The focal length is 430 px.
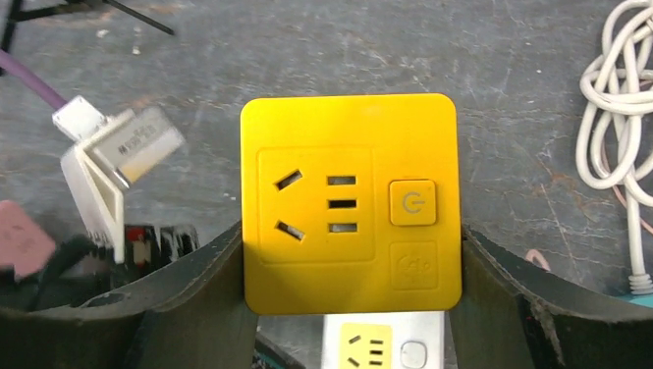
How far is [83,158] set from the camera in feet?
0.645

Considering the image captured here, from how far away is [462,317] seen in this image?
0.383 feet

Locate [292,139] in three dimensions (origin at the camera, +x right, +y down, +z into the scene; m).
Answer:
(-0.009, -0.012, 0.117)

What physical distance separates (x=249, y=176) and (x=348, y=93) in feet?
0.816

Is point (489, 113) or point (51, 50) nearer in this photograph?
point (489, 113)

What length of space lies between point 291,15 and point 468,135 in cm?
19.5

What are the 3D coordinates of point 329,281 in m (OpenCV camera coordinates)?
(0.001, 0.026, 0.115)

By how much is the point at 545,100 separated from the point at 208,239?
0.286 metres

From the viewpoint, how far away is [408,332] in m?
0.268

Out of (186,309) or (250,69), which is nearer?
(186,309)

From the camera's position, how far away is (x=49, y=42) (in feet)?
1.445

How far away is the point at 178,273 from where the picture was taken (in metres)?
0.094

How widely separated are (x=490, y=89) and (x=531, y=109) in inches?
1.38

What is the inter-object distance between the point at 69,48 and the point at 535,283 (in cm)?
48.3

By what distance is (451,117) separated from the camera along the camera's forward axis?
11.4cm

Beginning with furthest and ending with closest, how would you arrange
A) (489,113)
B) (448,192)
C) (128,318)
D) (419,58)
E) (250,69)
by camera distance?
(250,69)
(419,58)
(489,113)
(448,192)
(128,318)

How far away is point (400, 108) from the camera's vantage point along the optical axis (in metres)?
0.115

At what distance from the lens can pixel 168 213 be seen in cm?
36.2

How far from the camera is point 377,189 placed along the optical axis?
0.114 meters

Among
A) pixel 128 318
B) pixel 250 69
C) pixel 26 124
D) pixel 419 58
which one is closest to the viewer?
pixel 128 318

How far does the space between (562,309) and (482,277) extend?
33 mm

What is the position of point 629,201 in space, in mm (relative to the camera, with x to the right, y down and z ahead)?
(202, 12, 266)
